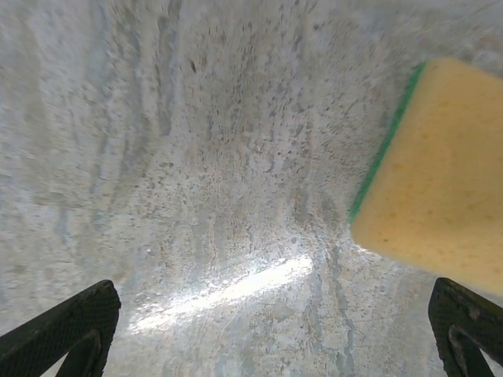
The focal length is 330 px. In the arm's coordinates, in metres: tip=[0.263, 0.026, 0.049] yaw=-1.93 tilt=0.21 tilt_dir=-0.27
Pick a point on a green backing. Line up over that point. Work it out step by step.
Green backing: at (414, 79)
Spot straight below the gripper: (276, 234)
Gap right in the picture ≈ 0.052 m
Gap up in the picture ≈ 0.062 m
Picture right, in the arm's axes = (cos(yaw), sin(yaw)) = (cos(-1.93), sin(-1.93)) = (-0.352, -0.936)
Picture up, in the arm's axes = (-sin(yaw), cos(yaw)) = (0.936, -0.352)
Move = gap right × picture right + gap up × picture up = 0.052 × (-0.352, -0.936) + 0.062 × (0.936, -0.352) = (0.040, -0.070) m
New position = tip + move = (0.263, 0.026) + (0.040, -0.070) = (0.303, -0.044) m
Distance to move = √(0.040² + (-0.070)²) = 0.081 m
Lined up before moving (within 0.02 m)? 0.081 ≥ 0.02, so no
